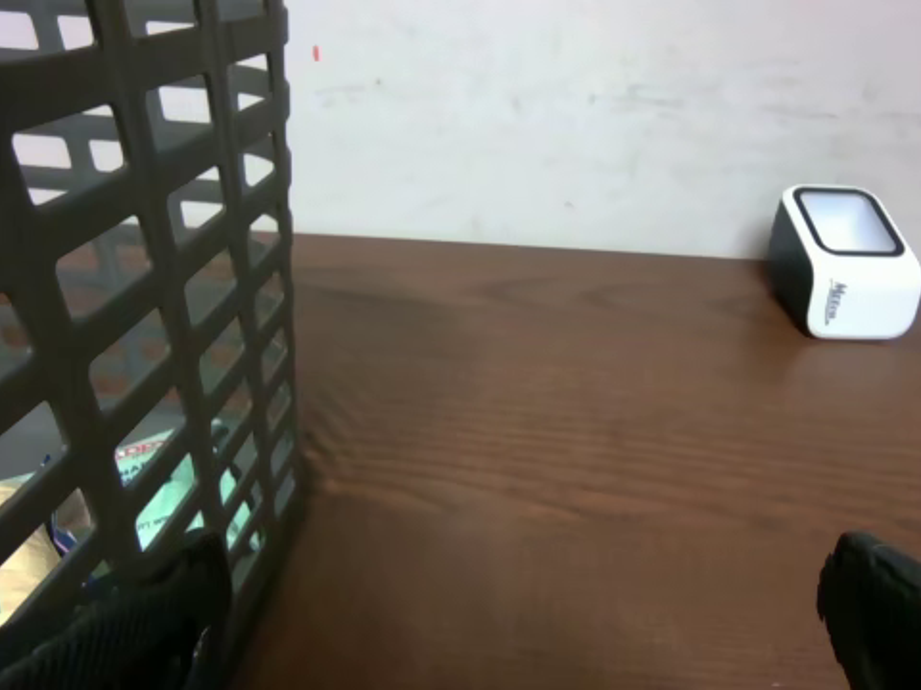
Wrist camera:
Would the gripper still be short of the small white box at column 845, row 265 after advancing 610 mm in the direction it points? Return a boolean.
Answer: false
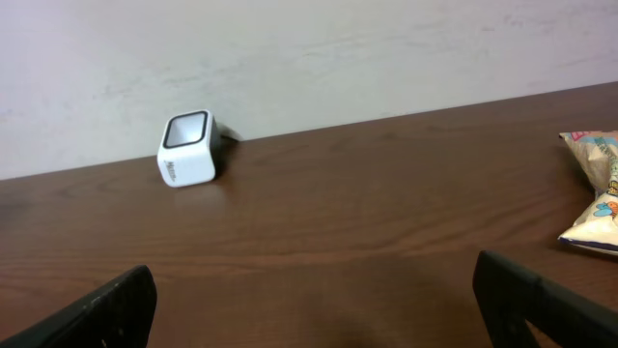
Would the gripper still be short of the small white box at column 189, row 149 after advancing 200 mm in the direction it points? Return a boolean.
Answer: true
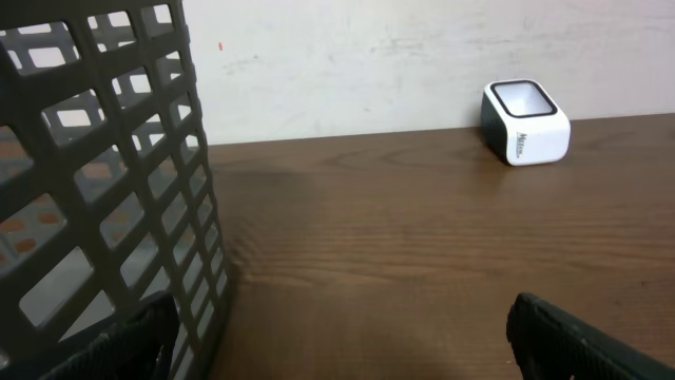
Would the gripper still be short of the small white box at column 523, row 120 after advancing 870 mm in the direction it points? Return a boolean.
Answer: false
